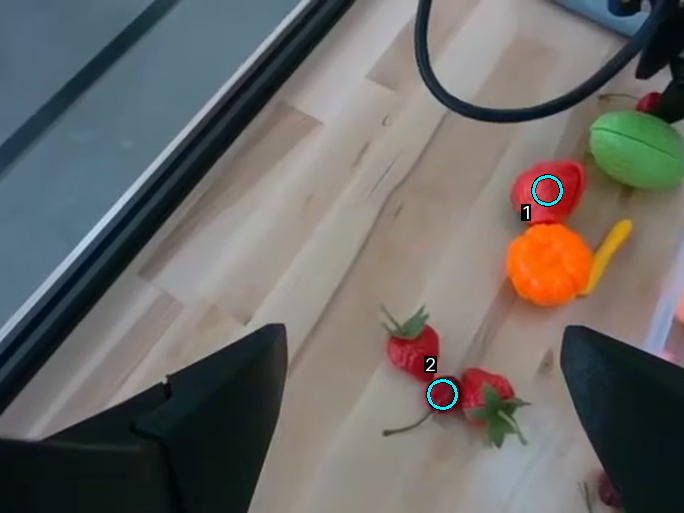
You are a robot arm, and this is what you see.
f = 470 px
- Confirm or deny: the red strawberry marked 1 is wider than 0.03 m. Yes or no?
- Yes.
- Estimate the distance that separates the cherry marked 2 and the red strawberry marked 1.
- 0.146 m.
